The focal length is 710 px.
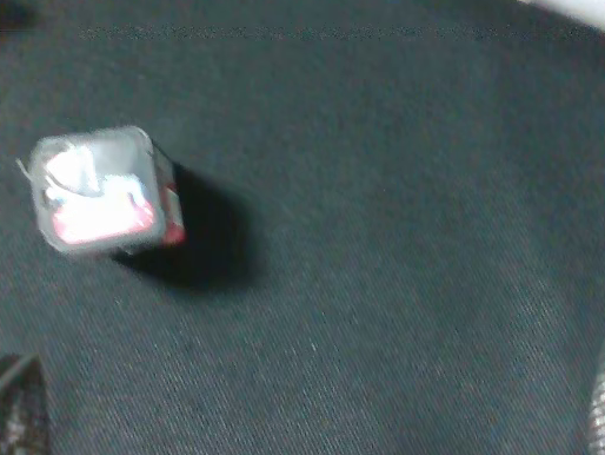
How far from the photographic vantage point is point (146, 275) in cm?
33.8

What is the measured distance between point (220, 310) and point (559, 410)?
0.169 m

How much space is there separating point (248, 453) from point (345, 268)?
0.097m

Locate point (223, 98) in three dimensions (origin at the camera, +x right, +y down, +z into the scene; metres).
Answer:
(-0.038, -0.062, 0.345)

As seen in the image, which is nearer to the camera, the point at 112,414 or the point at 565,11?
the point at 112,414

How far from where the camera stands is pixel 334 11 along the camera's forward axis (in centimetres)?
35.1

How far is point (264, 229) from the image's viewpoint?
0.343 m

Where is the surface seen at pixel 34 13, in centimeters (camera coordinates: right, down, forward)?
(-12.7, -10.1, 34.1)

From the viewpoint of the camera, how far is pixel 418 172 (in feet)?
1.145

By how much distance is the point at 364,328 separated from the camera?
343mm

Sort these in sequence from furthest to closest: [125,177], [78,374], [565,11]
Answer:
1. [565,11]
2. [78,374]
3. [125,177]

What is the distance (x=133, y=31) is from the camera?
343mm

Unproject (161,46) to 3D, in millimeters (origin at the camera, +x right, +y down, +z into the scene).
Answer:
(-67, -87, 344)

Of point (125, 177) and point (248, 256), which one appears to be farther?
point (248, 256)

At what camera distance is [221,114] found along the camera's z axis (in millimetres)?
344

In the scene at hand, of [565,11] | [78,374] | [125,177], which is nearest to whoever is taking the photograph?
[125,177]

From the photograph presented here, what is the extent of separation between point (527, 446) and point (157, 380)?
0.178m

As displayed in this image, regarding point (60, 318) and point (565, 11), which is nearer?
point (60, 318)

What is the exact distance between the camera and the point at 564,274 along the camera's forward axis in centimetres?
35.1

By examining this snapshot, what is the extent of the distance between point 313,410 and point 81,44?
0.673ft

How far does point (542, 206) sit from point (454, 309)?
0.218 feet

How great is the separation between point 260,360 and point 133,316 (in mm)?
63

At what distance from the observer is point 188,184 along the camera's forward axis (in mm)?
342
